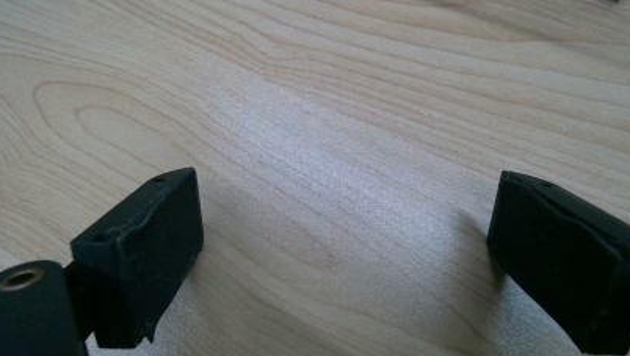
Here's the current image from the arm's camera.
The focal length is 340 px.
farther one between point (312, 38) and point (50, 193) - point (312, 38)
point (124, 341) camera depth - 6 cm
point (456, 290) camera range - 9 cm
depth to point (517, 151) - 11 cm
